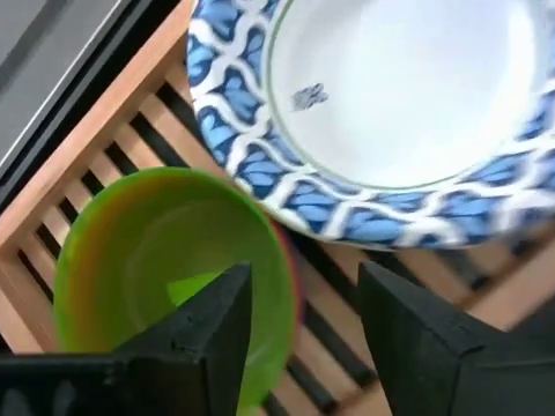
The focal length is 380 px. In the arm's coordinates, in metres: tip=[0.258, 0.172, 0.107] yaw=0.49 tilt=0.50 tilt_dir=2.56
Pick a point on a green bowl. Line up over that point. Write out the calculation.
Green bowl: pixel (171, 272)
Going straight down, the gripper lands at: (339, 261)
Error right in the image ≈ -0.099 m
Error up in the image ≈ -0.006 m
Image right, in the arm's axes = (cos(yaw), sin(yaw)) = (cos(0.49), sin(0.49)) = (0.882, 0.471)
Image up, in the arm's axes = (-sin(yaw), cos(yaw)) = (-0.471, 0.882)
Move = error right × image right + error up × image up = -0.099 × (0.882, 0.471) + (-0.006) × (-0.471, 0.882) = (-0.084, -0.052) m
New position = tip + move = (0.258, 0.172) + (-0.084, -0.052) = (0.174, 0.120) m
Length of the move = √((-0.084)² + (-0.052)²) = 0.099 m
Lined up before the move (within 0.02 m)? 0.099 ≥ 0.02, so no
